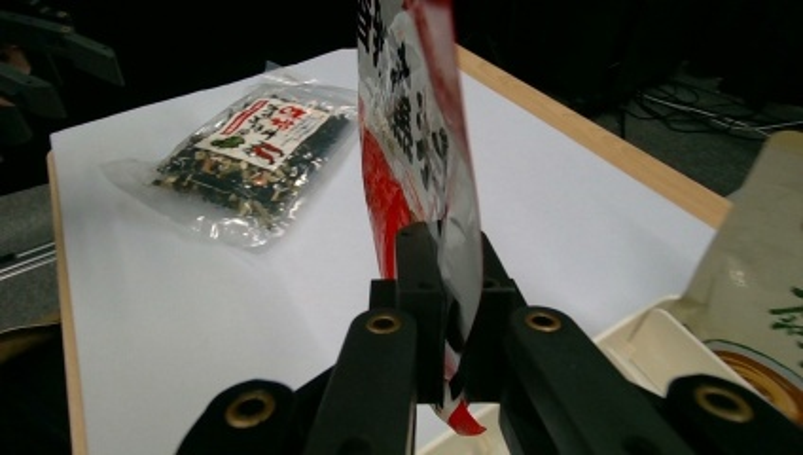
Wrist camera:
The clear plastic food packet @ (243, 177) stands 1.1 in high.
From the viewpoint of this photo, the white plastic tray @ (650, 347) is 10.5 in away.
